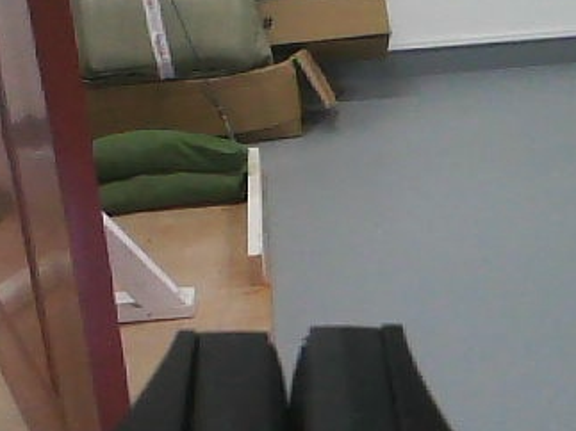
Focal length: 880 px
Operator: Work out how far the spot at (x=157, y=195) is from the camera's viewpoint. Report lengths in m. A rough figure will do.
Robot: 2.3
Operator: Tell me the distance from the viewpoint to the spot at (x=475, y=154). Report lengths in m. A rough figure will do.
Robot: 2.6
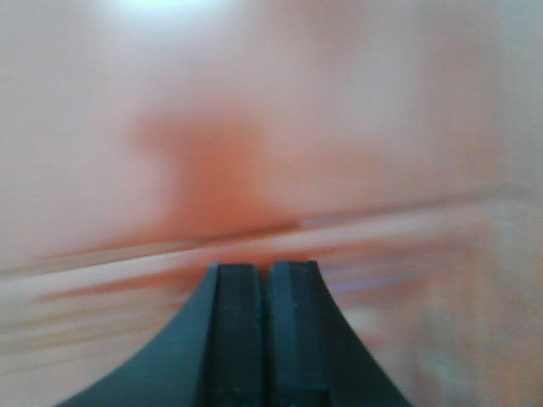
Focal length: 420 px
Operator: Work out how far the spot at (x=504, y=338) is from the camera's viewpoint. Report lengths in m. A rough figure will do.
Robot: 0.2
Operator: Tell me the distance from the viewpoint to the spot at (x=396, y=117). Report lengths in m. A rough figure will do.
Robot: 0.2
